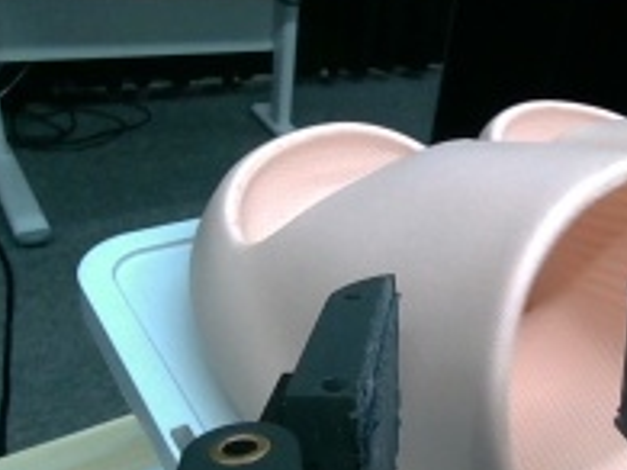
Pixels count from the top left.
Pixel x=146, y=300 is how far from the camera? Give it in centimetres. 21.5
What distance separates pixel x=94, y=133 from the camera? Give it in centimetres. 207.3
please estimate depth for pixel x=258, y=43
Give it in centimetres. 206.6
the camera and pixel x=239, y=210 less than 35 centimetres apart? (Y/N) Y.
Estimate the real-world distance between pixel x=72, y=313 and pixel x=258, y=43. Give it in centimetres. 96.3
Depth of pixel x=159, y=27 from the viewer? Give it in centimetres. 192.5
